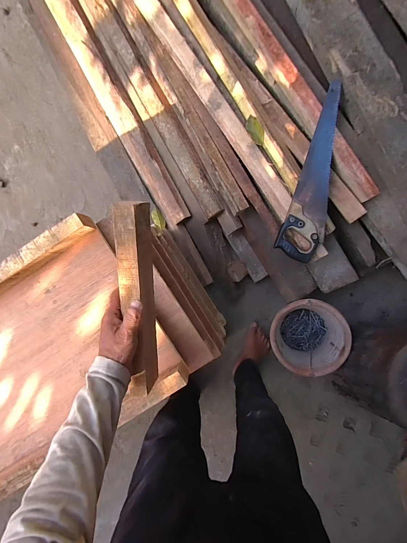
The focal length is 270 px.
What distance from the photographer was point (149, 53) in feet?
2.892

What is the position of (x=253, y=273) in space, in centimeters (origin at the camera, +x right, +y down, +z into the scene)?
(19.3, 0.6, 103.2)

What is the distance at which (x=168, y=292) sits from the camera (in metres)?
0.610

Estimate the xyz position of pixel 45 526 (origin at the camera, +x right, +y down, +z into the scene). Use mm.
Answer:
(-168, 270, 285)

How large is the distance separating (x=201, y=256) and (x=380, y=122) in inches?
26.28

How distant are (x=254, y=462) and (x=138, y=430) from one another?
0.752 meters

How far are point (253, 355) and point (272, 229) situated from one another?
0.521 meters

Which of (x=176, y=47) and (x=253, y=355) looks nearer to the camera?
(x=176, y=47)

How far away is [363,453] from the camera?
1068 millimetres

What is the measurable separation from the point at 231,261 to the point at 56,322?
640 millimetres

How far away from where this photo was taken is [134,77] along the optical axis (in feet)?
3.073

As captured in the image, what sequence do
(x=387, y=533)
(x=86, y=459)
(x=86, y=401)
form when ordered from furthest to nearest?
(x=387, y=533) → (x=86, y=401) → (x=86, y=459)

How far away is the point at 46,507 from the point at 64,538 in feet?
0.121

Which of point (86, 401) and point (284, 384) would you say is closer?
point (86, 401)

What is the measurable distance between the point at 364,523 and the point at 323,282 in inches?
39.55

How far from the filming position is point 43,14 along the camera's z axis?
1034 mm

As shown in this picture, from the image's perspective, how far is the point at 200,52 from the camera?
33.07 inches

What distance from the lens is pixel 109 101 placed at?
100.1cm

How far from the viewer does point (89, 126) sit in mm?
1034

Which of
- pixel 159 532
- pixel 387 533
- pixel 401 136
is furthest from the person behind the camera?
pixel 387 533

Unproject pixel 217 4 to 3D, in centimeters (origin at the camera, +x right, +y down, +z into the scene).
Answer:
(4.5, -83.9, 84.4)

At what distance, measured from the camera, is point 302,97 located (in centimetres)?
77.7

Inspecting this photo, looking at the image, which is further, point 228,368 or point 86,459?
point 228,368
